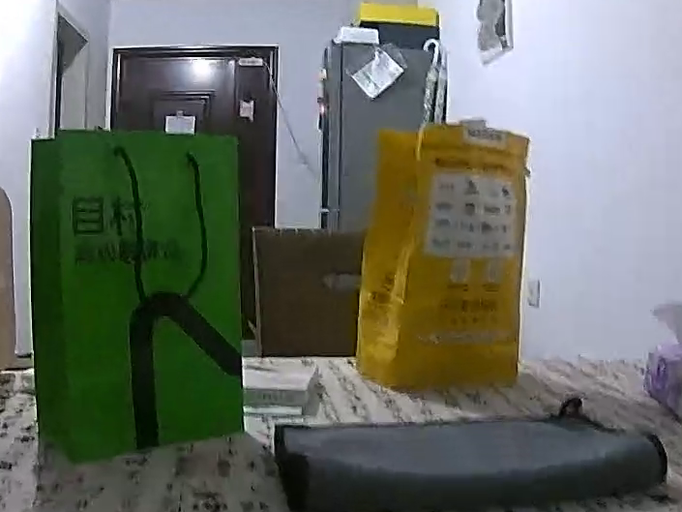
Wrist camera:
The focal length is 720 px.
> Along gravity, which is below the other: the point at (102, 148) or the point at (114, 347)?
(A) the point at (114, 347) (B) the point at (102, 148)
(A)
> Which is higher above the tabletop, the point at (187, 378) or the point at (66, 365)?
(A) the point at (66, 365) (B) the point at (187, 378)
(A)
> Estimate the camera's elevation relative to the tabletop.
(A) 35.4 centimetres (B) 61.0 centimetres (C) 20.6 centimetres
(C)
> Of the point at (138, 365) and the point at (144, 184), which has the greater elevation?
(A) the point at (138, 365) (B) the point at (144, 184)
(B)
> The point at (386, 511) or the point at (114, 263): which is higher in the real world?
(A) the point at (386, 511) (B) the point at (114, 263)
(B)
